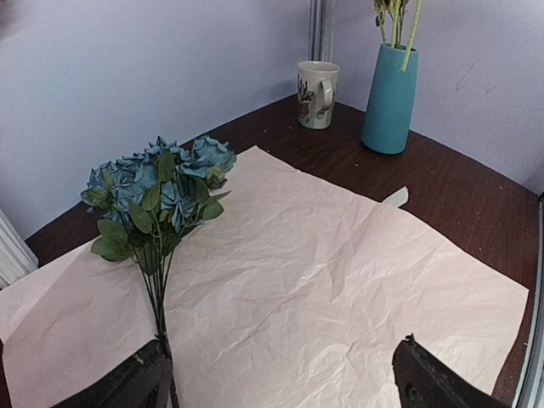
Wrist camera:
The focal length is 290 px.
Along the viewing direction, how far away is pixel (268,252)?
36.7 cm.
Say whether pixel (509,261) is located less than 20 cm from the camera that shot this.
Nope
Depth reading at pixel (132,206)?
Looks like 32.0 cm.
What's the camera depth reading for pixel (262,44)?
Around 60.5 cm.
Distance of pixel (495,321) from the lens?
Around 26.3 cm.
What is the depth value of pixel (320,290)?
32.5 cm, roughly.
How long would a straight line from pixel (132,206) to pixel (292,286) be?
Roughly 21.9 cm.
